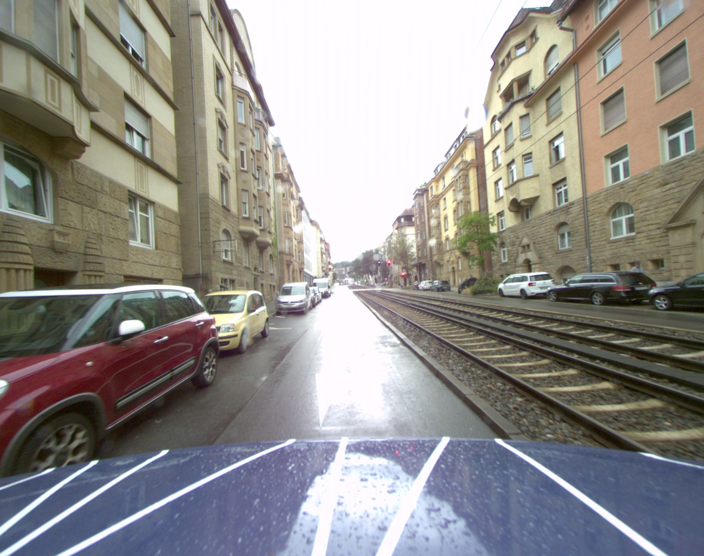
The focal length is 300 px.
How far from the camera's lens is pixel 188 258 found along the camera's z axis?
15358 mm

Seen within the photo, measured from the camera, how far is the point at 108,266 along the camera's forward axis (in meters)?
8.58

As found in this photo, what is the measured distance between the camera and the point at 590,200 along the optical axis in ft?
65.3

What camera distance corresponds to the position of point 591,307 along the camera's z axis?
46.1ft

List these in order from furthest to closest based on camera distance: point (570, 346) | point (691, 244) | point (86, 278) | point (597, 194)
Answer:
1. point (597, 194)
2. point (691, 244)
3. point (86, 278)
4. point (570, 346)

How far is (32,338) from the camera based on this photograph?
11.4 feet

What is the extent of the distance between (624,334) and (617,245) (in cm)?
1372

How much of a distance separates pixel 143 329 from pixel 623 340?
10.1m

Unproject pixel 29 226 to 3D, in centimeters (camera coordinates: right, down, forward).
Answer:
(-715, -113, 651)

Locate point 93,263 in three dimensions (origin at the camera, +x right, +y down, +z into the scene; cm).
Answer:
(-692, -37, 783)

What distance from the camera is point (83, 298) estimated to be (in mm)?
7590

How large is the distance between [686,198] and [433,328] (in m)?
14.1

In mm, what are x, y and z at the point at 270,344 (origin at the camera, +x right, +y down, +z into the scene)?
(-2520, 2035, 9036)

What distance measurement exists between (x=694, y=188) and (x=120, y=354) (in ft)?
69.8

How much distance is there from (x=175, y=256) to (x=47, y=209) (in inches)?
199

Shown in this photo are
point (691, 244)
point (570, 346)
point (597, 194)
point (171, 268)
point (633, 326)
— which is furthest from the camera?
point (597, 194)

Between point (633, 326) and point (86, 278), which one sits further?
point (633, 326)

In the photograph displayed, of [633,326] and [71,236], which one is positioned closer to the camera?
[71,236]

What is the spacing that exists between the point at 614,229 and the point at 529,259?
8.27 m

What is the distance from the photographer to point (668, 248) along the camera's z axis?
49.7 ft

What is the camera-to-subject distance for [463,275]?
41.3 meters

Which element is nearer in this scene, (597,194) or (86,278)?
(86,278)

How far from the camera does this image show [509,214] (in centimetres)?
2944
